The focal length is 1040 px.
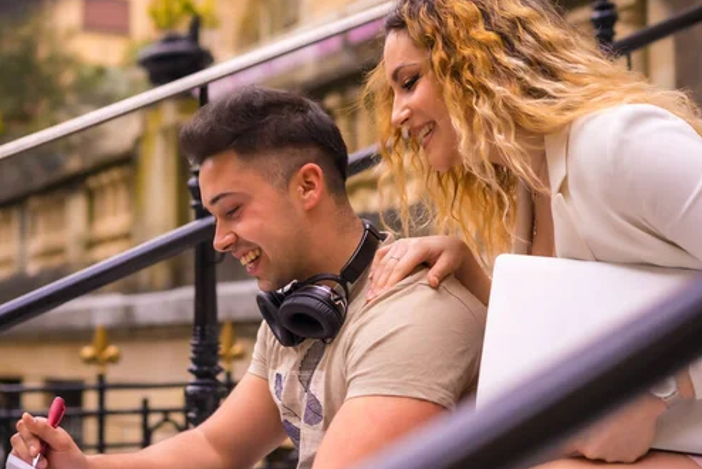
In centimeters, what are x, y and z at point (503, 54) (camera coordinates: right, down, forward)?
(26, -30, 175)

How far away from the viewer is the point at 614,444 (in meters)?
1.46

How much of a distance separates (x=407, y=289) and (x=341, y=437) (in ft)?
1.00

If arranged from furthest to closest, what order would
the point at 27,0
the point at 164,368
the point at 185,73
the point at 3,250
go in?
the point at 3,250
the point at 164,368
the point at 185,73
the point at 27,0

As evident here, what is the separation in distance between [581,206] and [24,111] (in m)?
20.4

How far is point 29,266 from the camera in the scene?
495 inches

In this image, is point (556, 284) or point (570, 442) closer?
point (570, 442)

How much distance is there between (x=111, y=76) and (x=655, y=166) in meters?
19.8

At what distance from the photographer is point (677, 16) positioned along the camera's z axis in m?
3.08

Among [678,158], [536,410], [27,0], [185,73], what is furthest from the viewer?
[185,73]

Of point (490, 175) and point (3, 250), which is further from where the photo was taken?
point (3, 250)

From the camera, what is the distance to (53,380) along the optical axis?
10.9 metres

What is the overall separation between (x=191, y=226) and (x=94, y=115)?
38 centimetres

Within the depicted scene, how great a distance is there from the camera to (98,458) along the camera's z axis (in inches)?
79.2

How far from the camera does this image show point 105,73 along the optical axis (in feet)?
67.3

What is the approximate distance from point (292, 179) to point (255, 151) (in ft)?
0.30

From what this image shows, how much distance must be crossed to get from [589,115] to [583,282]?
0.26 metres

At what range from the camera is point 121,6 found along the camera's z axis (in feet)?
108

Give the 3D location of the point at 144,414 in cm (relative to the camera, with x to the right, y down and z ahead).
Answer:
(-93, 81, 467)

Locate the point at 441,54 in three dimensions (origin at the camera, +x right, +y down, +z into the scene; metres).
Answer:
(0.16, -0.31, 1.80)

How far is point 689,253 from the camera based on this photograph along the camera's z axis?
1487mm

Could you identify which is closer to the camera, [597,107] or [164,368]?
[597,107]

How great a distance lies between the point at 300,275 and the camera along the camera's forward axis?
2.03 meters
